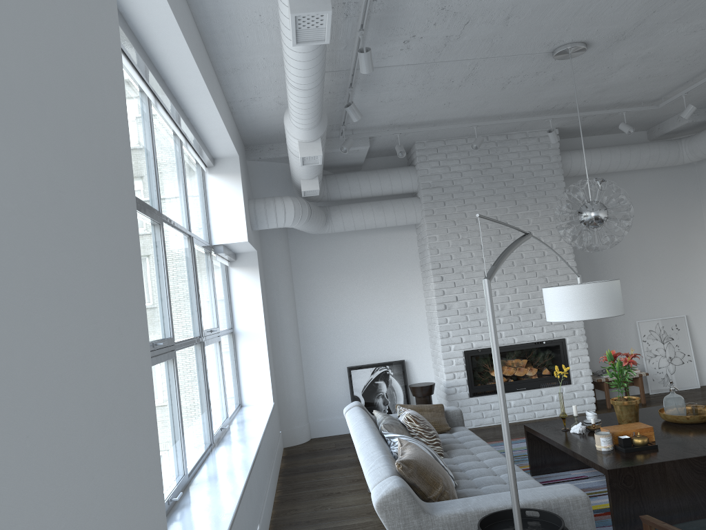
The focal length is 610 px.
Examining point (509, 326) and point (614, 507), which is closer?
point (614, 507)

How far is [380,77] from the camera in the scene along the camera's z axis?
4769mm

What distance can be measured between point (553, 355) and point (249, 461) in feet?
13.6

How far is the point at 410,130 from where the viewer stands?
614 centimetres

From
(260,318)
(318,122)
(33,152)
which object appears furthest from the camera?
(260,318)

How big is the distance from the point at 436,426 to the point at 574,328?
2753 mm

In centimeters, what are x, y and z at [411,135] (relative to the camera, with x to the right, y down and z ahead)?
(63, -139, 659)

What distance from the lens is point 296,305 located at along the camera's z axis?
285 inches

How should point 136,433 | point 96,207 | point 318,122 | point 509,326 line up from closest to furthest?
point 96,207 < point 136,433 < point 318,122 < point 509,326

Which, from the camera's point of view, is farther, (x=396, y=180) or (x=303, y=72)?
(x=396, y=180)

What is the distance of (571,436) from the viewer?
14.1ft

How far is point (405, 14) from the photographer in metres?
3.74

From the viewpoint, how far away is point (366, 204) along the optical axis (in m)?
6.93

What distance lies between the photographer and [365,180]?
6898 millimetres

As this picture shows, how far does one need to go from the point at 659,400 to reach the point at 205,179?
5548mm

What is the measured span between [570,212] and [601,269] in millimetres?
3468

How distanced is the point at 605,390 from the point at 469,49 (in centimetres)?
433

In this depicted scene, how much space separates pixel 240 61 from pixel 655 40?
313 cm

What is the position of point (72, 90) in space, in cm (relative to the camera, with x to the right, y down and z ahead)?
(-63, -39, 137)

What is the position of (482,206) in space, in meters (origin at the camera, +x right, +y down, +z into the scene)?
(1.45, -0.65, 6.86)

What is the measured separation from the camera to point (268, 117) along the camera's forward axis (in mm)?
5424

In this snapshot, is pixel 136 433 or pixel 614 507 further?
pixel 614 507

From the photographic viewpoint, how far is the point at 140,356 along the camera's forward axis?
1669 millimetres
